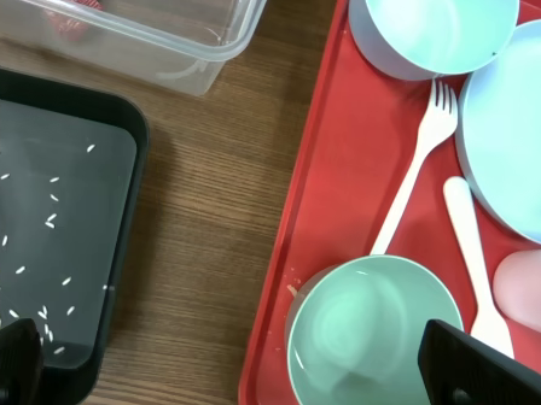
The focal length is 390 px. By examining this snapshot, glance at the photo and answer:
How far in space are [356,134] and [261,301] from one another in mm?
145

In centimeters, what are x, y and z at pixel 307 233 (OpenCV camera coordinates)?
(2.6, 2.3, 29.2)

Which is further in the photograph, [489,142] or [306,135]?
[489,142]

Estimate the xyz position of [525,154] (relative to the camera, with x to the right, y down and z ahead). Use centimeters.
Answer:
(21.0, -4.0, 34.2)

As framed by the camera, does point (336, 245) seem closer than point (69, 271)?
No

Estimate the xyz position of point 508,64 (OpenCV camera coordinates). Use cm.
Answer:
(19.6, -11.4, 34.0)

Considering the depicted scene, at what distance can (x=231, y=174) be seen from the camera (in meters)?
0.282

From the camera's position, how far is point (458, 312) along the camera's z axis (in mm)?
264

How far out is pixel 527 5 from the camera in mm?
355

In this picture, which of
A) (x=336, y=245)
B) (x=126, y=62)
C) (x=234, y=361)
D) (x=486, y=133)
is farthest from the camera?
(x=486, y=133)

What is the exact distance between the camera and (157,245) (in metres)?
0.266

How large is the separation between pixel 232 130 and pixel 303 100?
60 mm

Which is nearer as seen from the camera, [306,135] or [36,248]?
[36,248]

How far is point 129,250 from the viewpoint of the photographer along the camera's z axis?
261mm

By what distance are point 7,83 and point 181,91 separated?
0.357ft

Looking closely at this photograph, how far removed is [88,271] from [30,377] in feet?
0.580

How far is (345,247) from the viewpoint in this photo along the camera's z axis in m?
0.299

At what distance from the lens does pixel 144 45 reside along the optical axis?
0.652 ft

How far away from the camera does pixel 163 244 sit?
0.267 meters

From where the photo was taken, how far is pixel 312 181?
29.5 cm

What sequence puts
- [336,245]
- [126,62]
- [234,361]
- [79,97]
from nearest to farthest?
[79,97] < [126,62] < [234,361] < [336,245]

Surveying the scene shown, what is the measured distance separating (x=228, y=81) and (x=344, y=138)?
9.7 centimetres

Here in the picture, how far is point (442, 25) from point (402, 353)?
0.846 feet
